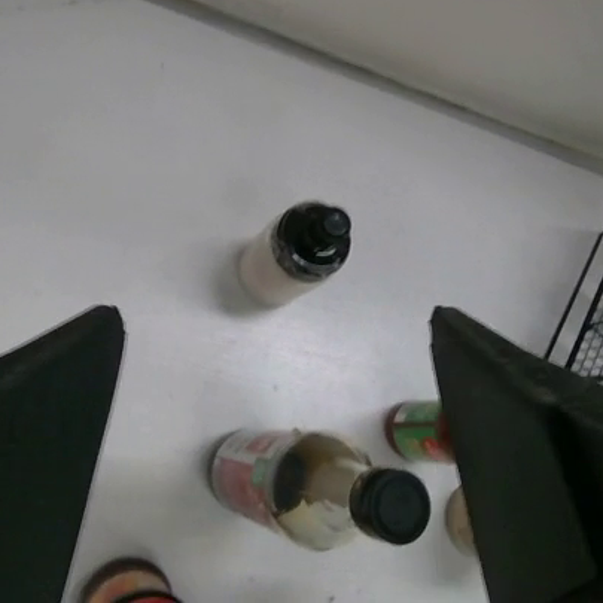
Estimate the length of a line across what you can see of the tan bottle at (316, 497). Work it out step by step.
True span: about 5.8 cm
Opposite edges: (295, 540), (345, 441)
Span in the image = sqrt((345 - 295)^2 + (540 - 441)^2) = 111 px
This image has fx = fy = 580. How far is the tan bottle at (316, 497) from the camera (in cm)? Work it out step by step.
Depth = focal length * true span / span in the image = 580 * 5.8 / 111 = 30.3 cm
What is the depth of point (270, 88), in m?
0.578
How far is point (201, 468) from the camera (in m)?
0.459
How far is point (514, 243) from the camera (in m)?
0.638
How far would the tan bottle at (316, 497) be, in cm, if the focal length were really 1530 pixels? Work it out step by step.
Depth = focal length * true span / span in the image = 1530 * 5.8 / 111 = 79.9 cm
